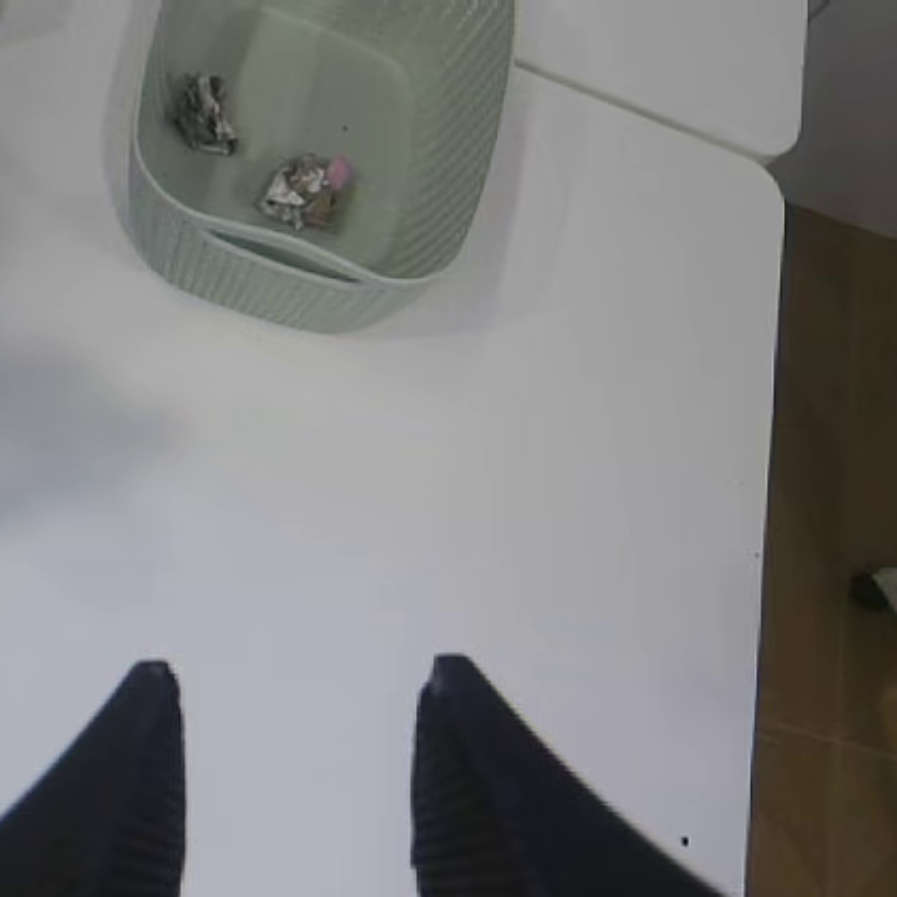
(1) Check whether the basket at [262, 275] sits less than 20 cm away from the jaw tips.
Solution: no
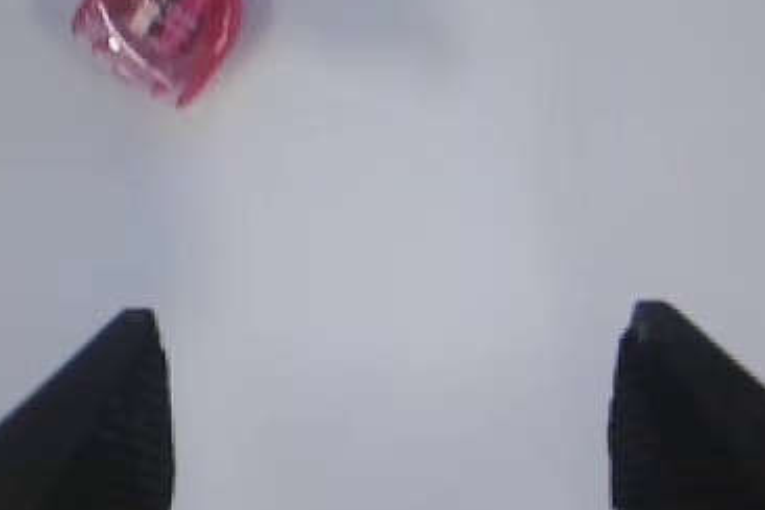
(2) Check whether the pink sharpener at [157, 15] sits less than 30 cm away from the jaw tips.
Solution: yes
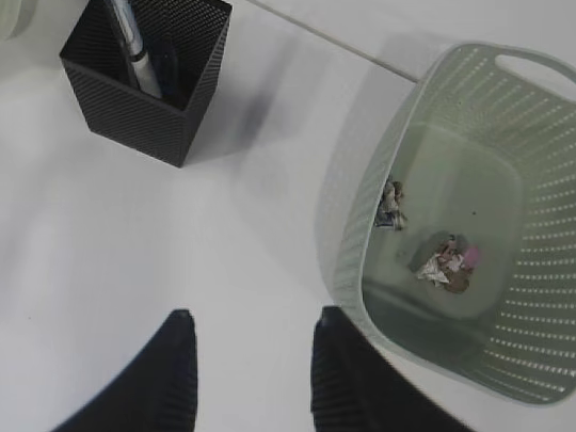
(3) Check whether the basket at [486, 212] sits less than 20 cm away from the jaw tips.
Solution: no
